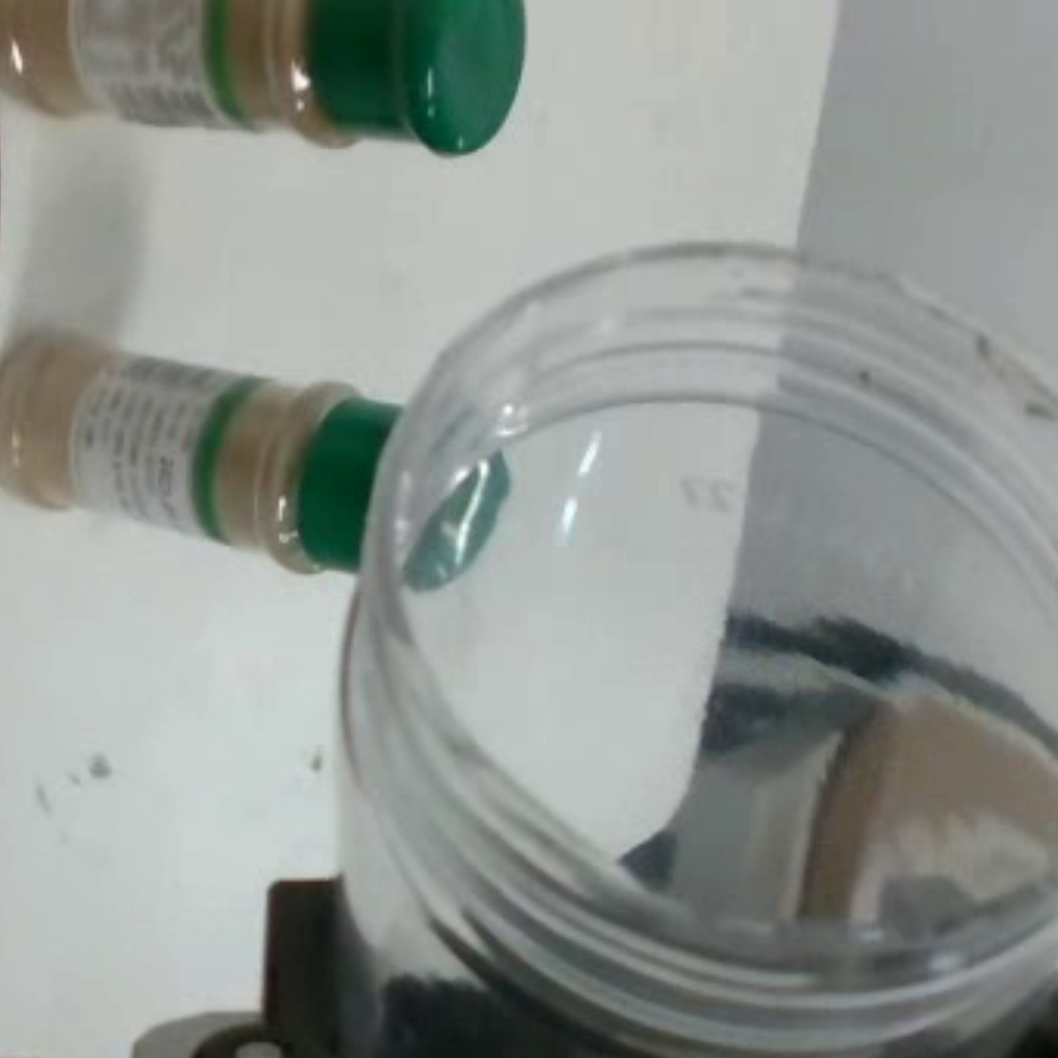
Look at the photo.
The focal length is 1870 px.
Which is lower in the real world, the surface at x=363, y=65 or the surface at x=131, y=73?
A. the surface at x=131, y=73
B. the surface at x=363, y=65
A. the surface at x=131, y=73
